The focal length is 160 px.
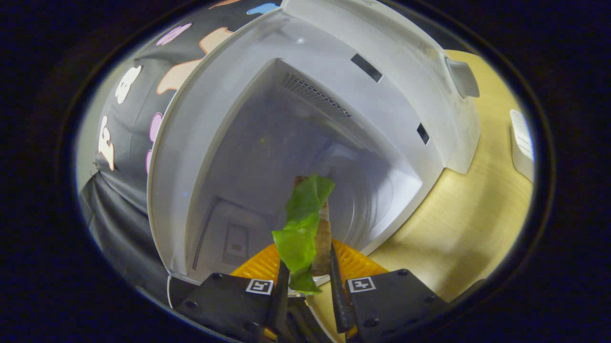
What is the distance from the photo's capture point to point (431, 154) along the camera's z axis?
115 millimetres

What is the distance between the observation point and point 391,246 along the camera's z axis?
6.72 inches

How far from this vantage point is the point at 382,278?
57 mm

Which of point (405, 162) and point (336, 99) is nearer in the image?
point (336, 99)

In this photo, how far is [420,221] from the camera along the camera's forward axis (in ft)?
0.500

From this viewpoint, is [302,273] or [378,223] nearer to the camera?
[302,273]

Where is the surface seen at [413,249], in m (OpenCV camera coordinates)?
(0.142, 0.111, 0.139)

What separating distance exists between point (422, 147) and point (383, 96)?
0.233ft

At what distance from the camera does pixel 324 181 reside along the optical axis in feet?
0.470

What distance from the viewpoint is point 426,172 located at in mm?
128

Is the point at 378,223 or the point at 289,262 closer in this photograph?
the point at 289,262

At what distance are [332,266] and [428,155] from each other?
14.5 centimetres

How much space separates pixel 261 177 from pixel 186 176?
0.906 feet

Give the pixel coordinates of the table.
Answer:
(472,209)

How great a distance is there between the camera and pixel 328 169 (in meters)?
0.304

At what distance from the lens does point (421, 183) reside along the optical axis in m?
0.137

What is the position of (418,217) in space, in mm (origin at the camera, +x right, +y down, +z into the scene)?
(152, 65, 157)

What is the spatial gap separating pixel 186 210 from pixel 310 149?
0.980ft
